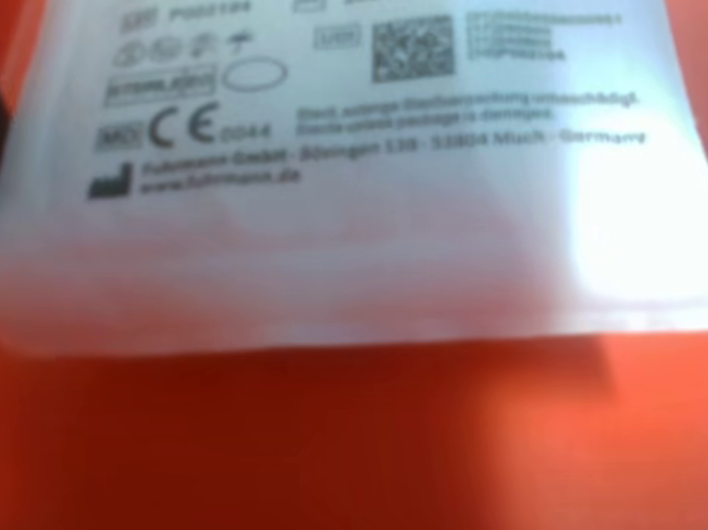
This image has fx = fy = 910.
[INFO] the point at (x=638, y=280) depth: 8.0 centimetres
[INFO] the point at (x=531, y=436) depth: 9.9 centimetres
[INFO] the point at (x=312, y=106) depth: 9.1 centimetres
